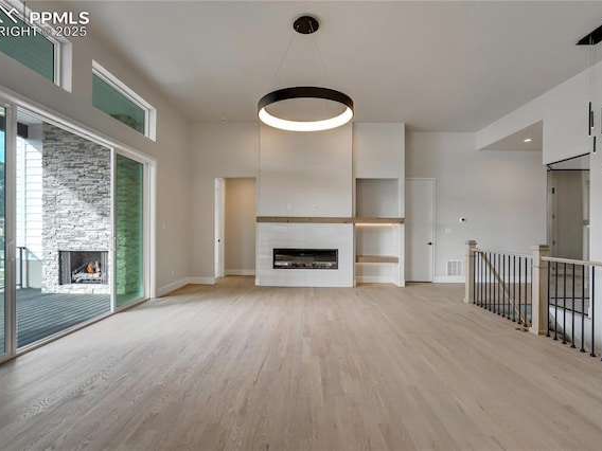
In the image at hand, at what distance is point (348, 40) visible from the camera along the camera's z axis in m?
3.68

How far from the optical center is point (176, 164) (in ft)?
20.0

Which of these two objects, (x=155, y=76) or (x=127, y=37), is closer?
(x=127, y=37)

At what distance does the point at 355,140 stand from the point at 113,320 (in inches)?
222

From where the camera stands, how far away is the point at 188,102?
18.3 feet

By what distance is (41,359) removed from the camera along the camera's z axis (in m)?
2.72

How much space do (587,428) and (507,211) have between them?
637 centimetres

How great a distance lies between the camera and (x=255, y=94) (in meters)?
5.20

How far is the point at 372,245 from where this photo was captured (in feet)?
23.4

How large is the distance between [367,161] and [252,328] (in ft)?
15.0

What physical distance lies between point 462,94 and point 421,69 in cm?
134

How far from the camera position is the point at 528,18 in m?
3.30

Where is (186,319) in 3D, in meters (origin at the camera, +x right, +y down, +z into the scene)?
(-1.58, 1.28, 4.00)

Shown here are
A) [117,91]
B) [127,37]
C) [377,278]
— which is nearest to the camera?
[127,37]

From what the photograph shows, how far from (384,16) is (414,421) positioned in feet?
12.5

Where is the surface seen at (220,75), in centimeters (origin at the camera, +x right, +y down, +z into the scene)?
(-125, -234, 458)

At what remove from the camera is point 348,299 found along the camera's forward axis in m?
5.40

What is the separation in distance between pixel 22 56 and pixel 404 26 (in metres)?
3.97

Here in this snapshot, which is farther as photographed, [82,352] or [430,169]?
[430,169]

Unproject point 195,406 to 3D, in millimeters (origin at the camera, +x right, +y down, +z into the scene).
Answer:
(-735, 1257, 2038)

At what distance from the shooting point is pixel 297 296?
5.52m

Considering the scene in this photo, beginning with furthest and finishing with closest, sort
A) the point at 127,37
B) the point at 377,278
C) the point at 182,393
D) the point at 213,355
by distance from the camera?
the point at 377,278
the point at 127,37
the point at 213,355
the point at 182,393

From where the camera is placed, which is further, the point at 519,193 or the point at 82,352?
the point at 519,193
